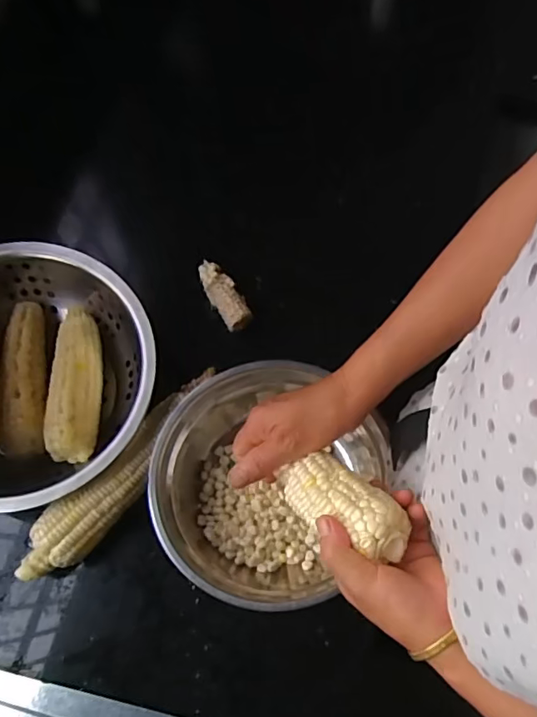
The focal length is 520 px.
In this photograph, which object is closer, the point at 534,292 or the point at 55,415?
the point at 534,292

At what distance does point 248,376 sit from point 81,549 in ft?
0.744

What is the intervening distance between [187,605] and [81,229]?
68.3cm

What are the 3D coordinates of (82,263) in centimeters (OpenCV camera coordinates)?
(-18.6, -9.0, 56.5)

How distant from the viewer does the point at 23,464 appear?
543mm

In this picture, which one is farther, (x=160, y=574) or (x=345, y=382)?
(x=160, y=574)

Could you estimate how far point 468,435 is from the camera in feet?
0.757

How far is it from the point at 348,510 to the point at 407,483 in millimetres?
81

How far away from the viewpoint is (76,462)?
0.534 meters

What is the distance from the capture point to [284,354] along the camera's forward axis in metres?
0.737

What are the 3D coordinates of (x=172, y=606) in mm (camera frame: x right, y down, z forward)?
(-94, 244, 481)

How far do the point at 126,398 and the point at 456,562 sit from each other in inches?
15.93

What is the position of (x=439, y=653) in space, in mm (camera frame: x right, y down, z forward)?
(106, 183, 288)

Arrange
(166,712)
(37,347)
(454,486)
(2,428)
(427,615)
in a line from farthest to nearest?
(37,347), (2,428), (166,712), (427,615), (454,486)

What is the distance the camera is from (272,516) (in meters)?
0.502

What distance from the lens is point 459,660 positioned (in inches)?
11.09

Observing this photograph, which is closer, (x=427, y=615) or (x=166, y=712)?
(x=427, y=615)

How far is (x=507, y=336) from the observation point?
0.197 meters

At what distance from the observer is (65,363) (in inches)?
21.17

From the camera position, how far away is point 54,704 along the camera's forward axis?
1.491ft

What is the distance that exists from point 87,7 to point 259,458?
73.7 centimetres

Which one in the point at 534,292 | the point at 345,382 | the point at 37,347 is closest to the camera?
the point at 534,292

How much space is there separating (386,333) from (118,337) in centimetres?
31.8
